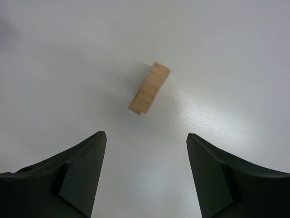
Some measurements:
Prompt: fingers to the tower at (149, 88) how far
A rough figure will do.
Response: 15 centimetres

